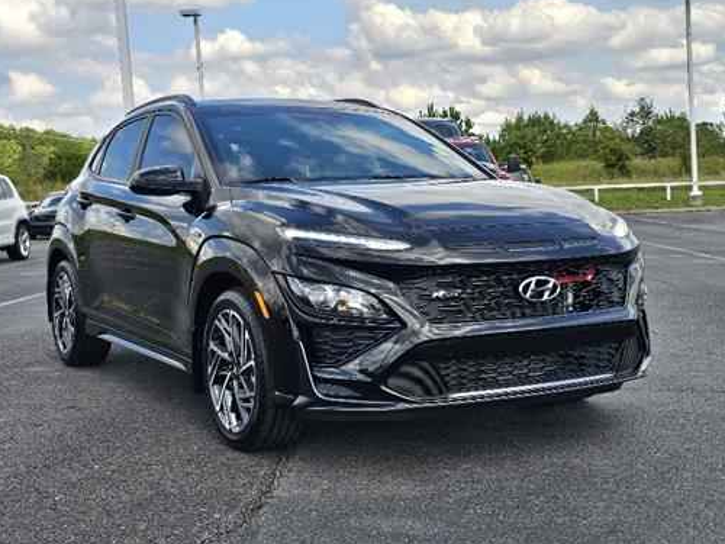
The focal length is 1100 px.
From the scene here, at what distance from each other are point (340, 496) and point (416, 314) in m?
0.79

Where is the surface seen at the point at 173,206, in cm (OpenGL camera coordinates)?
(-98, 34, -571)

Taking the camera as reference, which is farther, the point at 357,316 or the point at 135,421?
the point at 135,421

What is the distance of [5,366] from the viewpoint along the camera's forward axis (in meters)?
7.76

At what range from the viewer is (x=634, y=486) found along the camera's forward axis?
14.0ft

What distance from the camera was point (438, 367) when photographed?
14.7 feet

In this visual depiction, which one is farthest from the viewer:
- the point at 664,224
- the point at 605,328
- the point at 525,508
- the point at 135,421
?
the point at 664,224

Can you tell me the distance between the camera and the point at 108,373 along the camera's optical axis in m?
7.34

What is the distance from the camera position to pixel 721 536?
3674 mm

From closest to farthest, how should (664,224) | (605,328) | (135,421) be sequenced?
(605,328)
(135,421)
(664,224)

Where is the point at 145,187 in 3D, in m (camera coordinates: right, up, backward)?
(-1.08, 0.42, -5.50)

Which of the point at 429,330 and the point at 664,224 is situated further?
the point at 664,224

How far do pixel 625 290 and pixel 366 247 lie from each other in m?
1.25

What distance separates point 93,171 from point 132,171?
34.3 inches

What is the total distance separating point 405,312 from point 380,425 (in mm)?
1222

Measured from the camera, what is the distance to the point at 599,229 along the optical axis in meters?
4.92

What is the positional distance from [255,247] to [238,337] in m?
0.48

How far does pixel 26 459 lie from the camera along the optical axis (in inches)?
199

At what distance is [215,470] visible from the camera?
4764mm

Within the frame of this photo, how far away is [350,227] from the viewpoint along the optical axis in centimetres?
460

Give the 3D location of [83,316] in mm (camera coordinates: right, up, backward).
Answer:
(-1845, -297, -7260)

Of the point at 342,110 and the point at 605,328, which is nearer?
the point at 605,328

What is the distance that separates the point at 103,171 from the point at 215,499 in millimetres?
3402
